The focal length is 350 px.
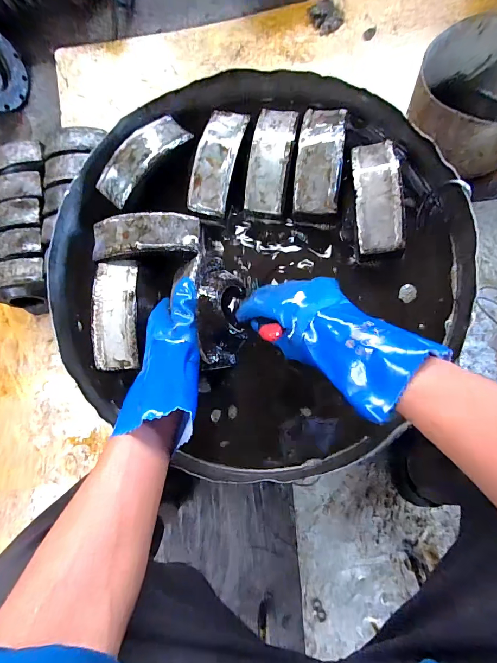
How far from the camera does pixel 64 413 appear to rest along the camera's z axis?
89.1 centimetres

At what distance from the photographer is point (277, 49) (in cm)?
98.3

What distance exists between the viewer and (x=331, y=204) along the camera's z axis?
0.48 meters

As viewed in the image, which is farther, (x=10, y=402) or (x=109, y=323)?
(x=10, y=402)

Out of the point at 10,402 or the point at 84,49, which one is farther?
the point at 84,49

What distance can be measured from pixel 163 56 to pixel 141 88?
0.11 meters

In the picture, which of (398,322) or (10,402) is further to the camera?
(10,402)

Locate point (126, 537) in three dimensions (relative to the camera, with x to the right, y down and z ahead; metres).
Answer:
(-0.105, 0.178, 0.301)

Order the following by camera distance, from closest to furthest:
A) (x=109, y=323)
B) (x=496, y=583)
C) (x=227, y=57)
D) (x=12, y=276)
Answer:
1. (x=496, y=583)
2. (x=109, y=323)
3. (x=12, y=276)
4. (x=227, y=57)

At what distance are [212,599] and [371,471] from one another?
44.7 centimetres

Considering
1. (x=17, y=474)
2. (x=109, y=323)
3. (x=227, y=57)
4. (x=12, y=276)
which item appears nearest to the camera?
(x=109, y=323)

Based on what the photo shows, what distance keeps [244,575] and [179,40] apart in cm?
140.9

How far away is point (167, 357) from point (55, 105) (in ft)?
3.42

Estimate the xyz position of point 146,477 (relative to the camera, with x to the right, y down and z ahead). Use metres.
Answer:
(-0.100, 0.142, 0.339)

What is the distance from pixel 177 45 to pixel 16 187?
62.9cm

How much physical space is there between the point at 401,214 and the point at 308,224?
133 millimetres

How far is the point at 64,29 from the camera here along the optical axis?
1054 mm

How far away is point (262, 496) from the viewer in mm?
774

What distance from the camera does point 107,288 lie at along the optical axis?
483 millimetres

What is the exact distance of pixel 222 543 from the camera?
77.9 centimetres

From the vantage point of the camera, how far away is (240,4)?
3.237ft

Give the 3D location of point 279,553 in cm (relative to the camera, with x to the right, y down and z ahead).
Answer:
(6.7, 47.5, 74.6)

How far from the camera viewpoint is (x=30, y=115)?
1032 mm
